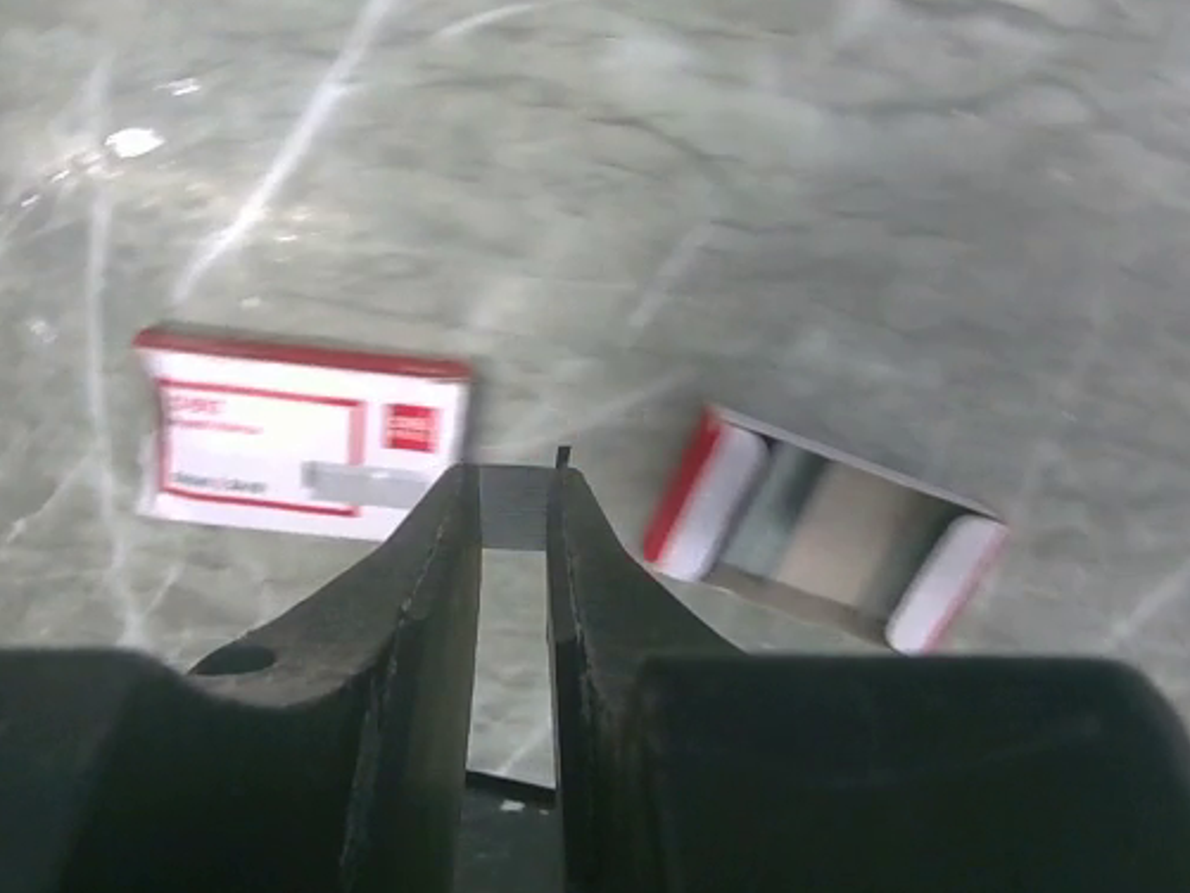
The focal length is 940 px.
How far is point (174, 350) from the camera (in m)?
0.188
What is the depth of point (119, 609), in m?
0.221
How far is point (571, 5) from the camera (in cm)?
17.3
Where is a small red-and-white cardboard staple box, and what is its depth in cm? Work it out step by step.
Location: (775, 516)
Opposite edges: (672, 479), (968, 597)
Size in pixels = sqrt((968 - 672)**2 + (597 - 479)**2) = 319 px
Real size ~ 7.1 cm
Distance from the camera = focal length * real size / size in pixels = 940 * 7.1 / 319 = 20.9 cm
